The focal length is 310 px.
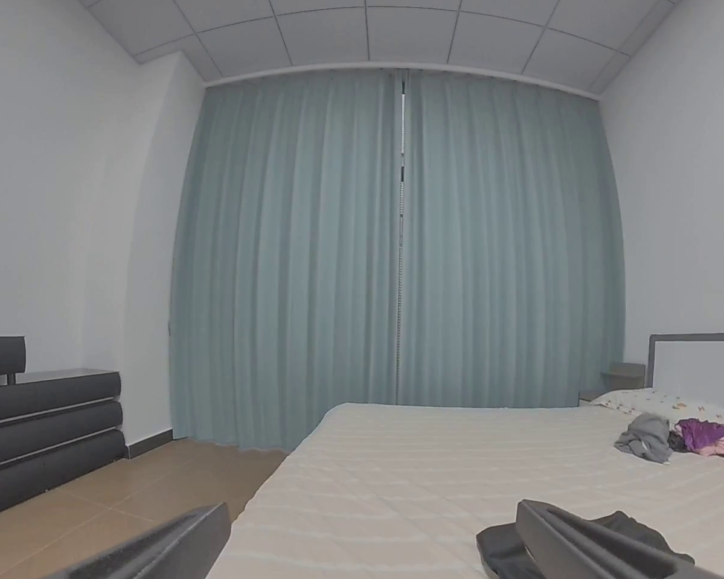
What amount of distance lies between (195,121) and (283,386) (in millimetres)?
2272

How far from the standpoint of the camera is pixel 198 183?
2272mm

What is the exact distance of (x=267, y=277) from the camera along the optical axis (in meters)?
2.089

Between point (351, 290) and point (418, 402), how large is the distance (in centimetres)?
83.5

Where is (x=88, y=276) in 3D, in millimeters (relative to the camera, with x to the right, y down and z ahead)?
(-1799, -176, 1715)

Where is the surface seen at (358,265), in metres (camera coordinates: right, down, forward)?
(-0.024, -0.153, 2.057)

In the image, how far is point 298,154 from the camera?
2.237m

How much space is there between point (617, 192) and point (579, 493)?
247.2cm

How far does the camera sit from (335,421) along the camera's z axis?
1243 mm

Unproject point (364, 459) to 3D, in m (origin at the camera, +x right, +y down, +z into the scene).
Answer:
(0.004, 0.467, 0.783)

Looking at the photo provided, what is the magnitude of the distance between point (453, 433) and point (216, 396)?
1.667 metres

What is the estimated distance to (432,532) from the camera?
42.4 cm

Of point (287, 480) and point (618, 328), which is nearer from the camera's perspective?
point (287, 480)

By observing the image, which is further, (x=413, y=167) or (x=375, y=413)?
(x=413, y=167)

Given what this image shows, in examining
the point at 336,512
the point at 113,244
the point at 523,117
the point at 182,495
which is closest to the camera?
the point at 336,512

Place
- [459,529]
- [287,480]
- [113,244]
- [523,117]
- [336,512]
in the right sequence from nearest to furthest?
[459,529] → [336,512] → [287,480] → [113,244] → [523,117]

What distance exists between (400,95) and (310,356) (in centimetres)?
204.3

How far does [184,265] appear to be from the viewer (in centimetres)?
216.2

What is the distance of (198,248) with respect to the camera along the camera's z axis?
2177mm

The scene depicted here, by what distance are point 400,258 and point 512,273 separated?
29.54 inches

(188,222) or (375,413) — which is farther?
(188,222)

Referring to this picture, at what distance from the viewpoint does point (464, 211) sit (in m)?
2.077

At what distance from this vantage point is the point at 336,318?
2.010 meters
